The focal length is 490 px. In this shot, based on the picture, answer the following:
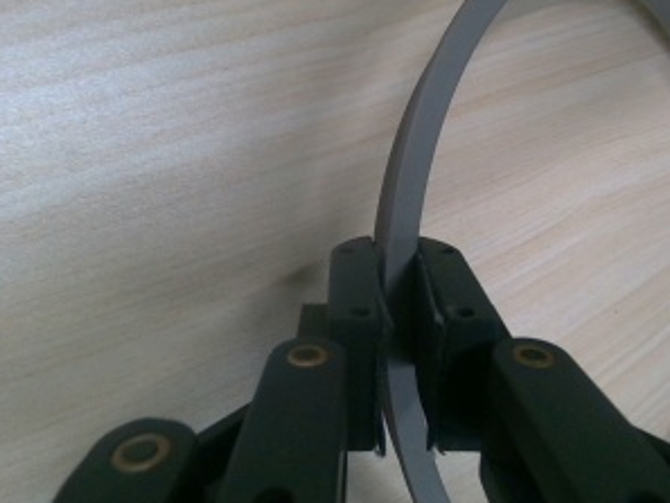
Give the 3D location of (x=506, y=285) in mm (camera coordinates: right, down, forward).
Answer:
(54, 11, 154)

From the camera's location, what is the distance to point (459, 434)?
0.081 metres

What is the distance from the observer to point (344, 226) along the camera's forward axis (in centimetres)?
12.7

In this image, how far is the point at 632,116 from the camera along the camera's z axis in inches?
7.10

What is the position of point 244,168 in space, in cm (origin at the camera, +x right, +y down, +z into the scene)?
(-2.1, -1.9, 11.4)

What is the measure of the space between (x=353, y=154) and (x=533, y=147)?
6.7 cm

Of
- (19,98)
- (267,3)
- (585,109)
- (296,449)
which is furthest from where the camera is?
(585,109)

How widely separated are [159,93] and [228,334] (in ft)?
0.182

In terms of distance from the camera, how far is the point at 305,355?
0.072 m

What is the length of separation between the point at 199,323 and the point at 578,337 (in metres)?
0.132

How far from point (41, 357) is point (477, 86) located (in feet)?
0.432

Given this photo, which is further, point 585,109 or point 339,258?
point 585,109

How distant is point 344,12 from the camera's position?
12.4 cm

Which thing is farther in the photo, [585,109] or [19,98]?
[585,109]

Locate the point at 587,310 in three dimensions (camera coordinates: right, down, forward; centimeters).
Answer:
(9.0, 2.1, 17.3)

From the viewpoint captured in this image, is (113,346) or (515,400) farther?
(113,346)

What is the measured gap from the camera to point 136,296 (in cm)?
10.5

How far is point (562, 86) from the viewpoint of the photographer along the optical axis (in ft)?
0.533

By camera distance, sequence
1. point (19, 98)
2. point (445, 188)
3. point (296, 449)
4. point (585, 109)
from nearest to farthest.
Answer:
point (296, 449) → point (19, 98) → point (445, 188) → point (585, 109)

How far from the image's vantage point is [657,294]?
19.2 centimetres

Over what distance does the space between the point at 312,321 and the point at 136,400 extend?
47 mm

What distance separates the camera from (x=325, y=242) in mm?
125
